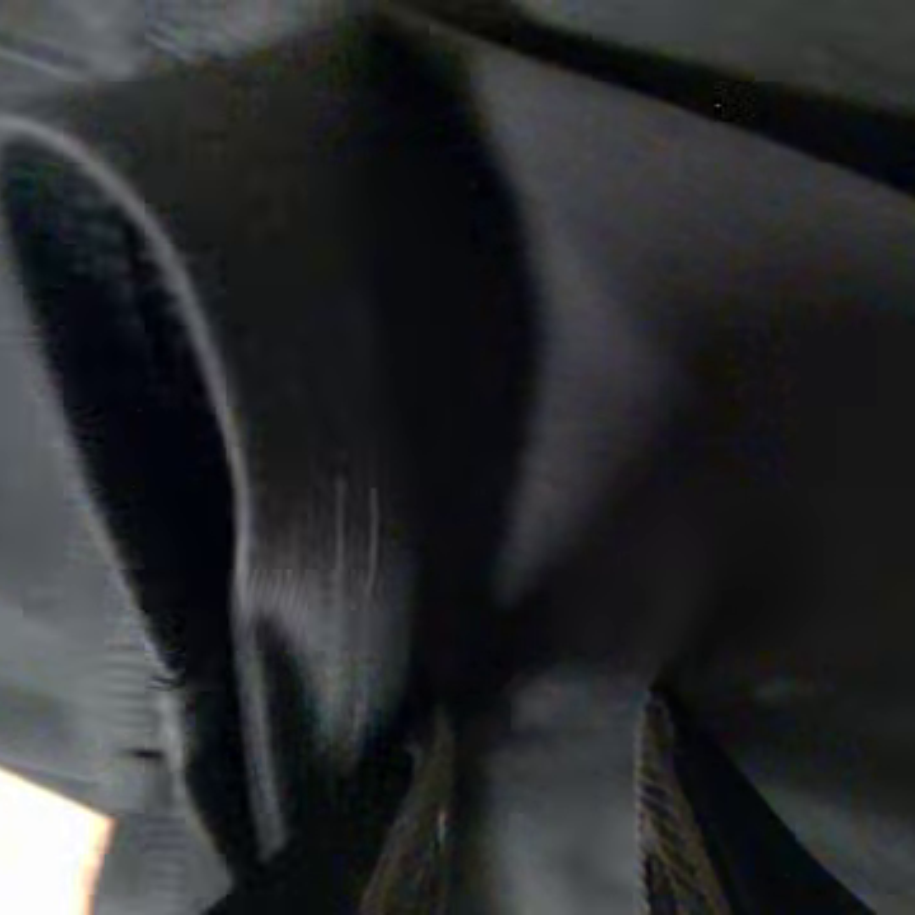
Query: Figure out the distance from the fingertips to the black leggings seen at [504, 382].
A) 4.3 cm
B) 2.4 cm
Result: A)
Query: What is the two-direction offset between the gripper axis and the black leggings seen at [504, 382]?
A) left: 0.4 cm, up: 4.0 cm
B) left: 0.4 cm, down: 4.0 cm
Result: A)
